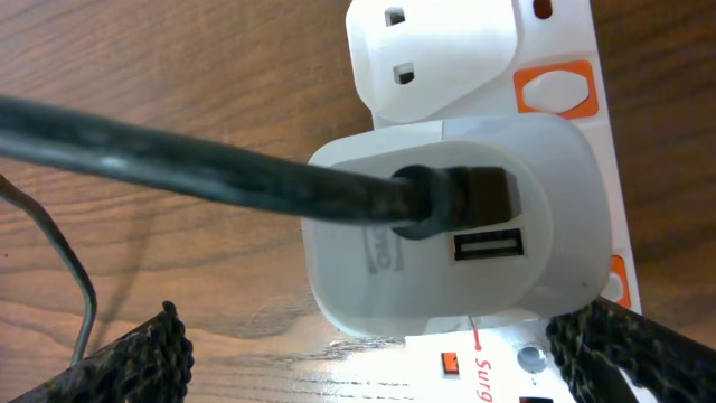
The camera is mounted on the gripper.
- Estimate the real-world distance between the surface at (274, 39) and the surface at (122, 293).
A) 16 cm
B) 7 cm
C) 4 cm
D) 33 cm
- A
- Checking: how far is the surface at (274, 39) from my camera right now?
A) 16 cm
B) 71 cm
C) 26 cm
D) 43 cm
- A
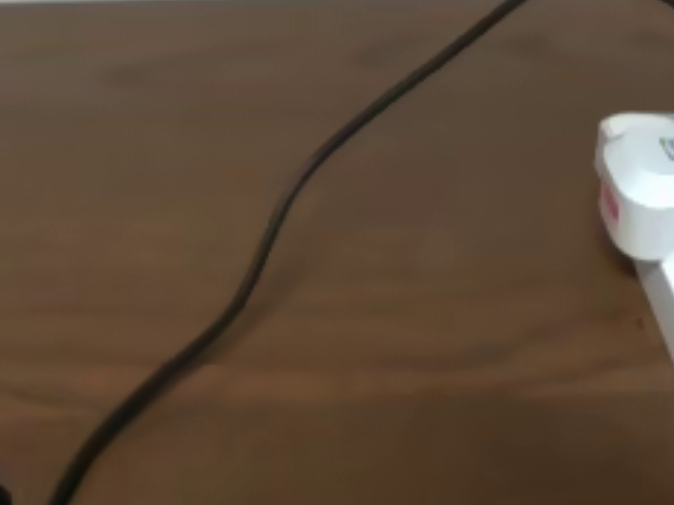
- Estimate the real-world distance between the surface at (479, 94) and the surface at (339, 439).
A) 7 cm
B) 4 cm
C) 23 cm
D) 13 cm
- C
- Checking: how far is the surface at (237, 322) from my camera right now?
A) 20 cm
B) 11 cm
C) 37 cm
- C
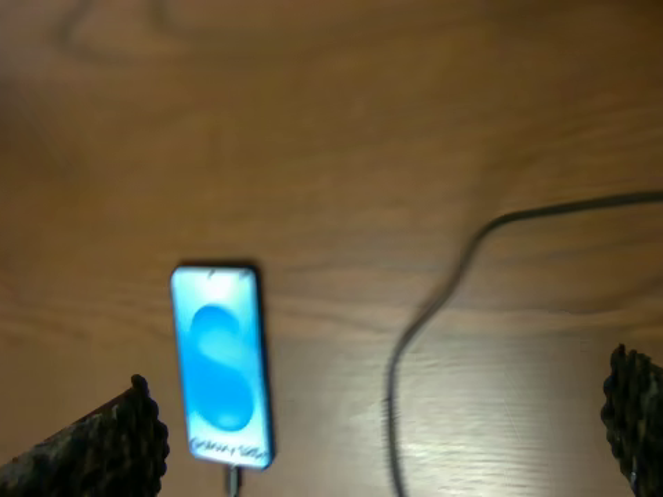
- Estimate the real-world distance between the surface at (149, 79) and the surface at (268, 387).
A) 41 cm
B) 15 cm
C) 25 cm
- C
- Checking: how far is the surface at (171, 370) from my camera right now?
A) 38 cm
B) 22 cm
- A
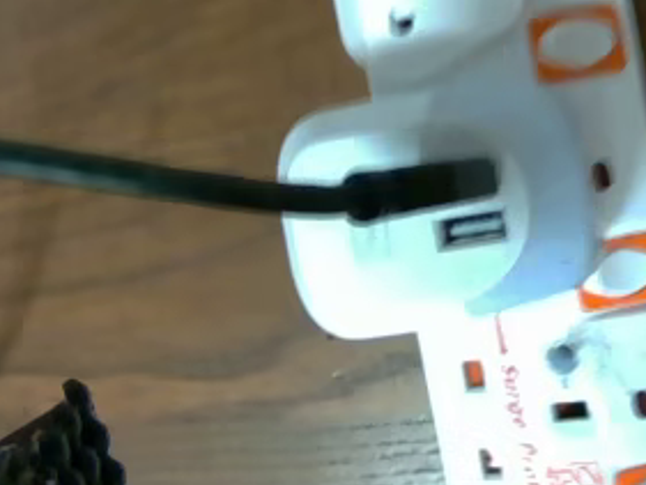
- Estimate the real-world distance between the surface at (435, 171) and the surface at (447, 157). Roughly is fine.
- 2 cm
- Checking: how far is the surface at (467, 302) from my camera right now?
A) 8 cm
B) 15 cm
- B
